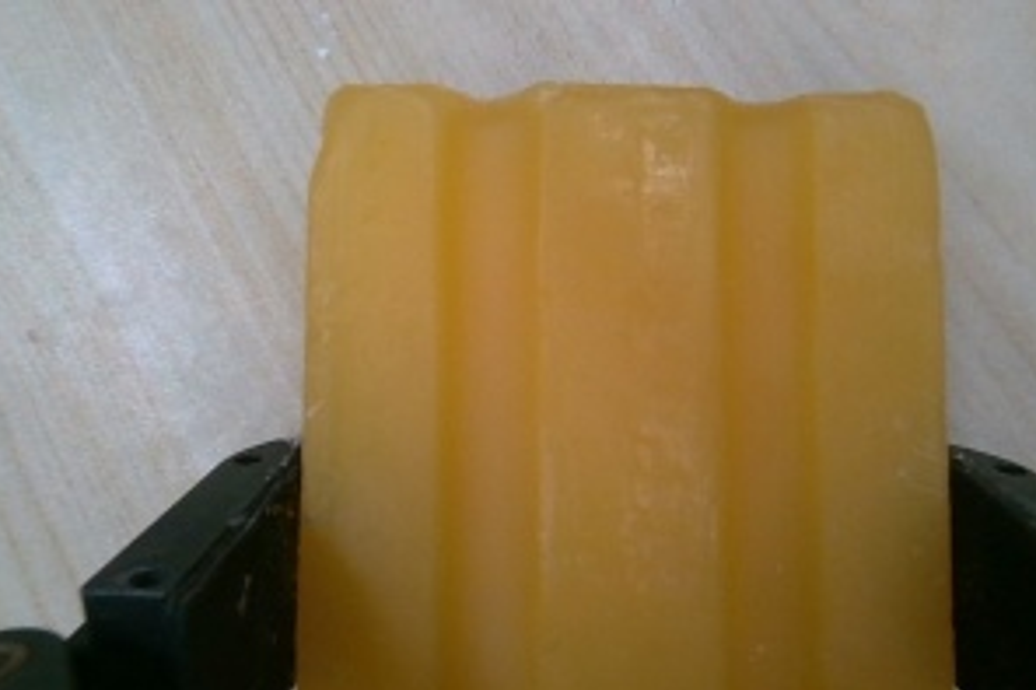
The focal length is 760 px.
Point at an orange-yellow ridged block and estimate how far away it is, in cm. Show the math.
Pixel: (624, 635)
Edges: (306, 464), (943, 464)
Span in pixels = 943 − 306 = 637 px
Actual span ≈ 6.1 cm
Depth = focal length × actual span / span in pixels = 760 × 6.1 / 637 = 7.3 cm
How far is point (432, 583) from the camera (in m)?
0.071
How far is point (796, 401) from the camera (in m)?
0.073
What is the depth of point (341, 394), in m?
0.072
